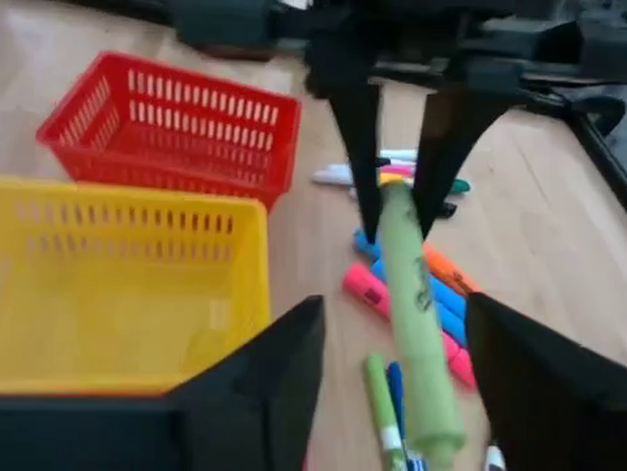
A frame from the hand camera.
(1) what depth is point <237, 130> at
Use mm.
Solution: Roughly 362 mm.
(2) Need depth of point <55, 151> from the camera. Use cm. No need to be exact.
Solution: Around 26 cm.
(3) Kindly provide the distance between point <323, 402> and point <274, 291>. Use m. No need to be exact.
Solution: Looks like 0.08 m.
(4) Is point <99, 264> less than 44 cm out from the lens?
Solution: yes
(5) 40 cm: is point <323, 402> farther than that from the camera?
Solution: no
